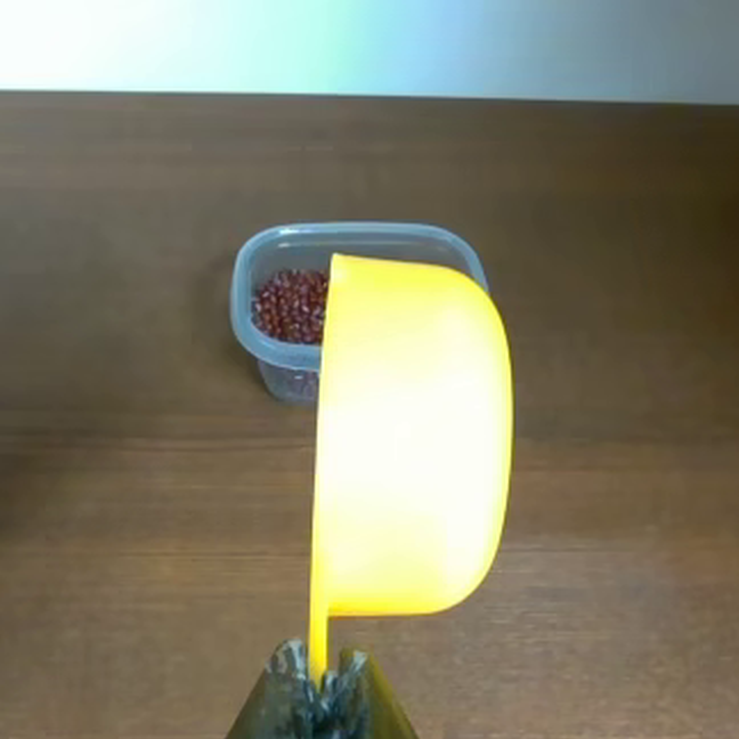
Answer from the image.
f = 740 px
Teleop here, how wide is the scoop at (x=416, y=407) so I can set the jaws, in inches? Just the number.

1.1

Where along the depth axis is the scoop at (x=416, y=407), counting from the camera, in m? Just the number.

0.103

